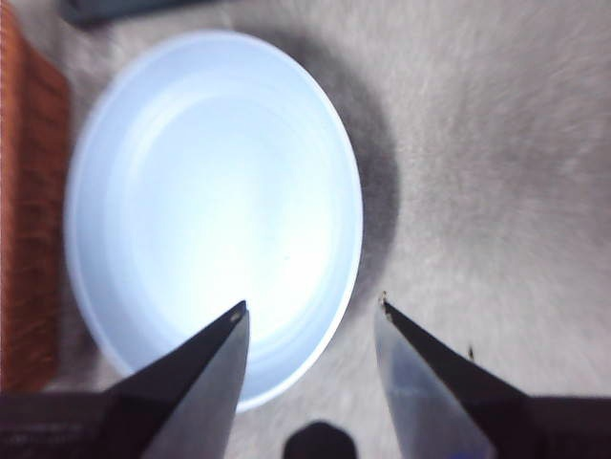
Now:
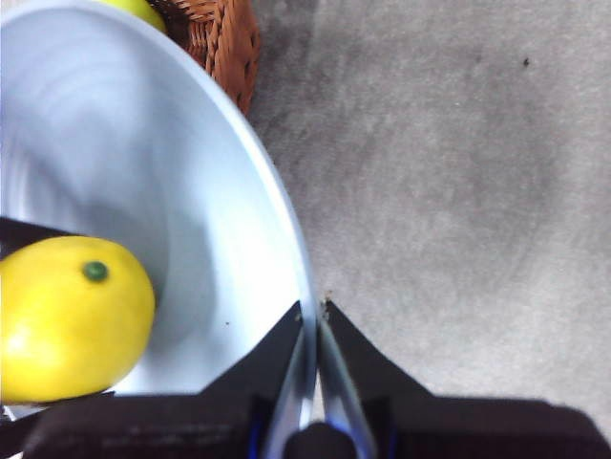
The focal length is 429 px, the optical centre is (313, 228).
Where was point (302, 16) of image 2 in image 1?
[102, 64]
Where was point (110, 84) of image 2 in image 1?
out of view
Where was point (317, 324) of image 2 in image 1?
on the gripper
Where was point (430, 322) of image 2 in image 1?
hidden
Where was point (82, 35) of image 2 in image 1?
out of view
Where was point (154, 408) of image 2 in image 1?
on the gripper
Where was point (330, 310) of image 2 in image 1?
on the gripper
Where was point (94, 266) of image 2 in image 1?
out of view
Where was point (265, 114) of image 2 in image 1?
hidden
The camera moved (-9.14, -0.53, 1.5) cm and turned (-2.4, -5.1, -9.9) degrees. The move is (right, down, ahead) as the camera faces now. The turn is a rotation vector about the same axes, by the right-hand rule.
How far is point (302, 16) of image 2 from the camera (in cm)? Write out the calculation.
Match in image 1: (102, 64)
Lens distortion: small
Corrected for the turn = (102, 64) rotated by (2.4, 5.1, 9.9) degrees = (176, 19)
Disparity in x = 176 - 302 = -126 px
Pixels from centre = 176 - 313 = -137 px
Depth = (focal length * move right - pixels from centre * move ahead) / disparity = (429 * (-9.14) - (-137) * 1.5) / (-126) = (-3921.06 - (-205.5)) / (-126) = -3715.56 / (-126) = 29.5 cm
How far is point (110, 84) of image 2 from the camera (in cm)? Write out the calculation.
Match in image 1: out of view, so can't triangulate
Estimated depth ≈ 15.8 cm
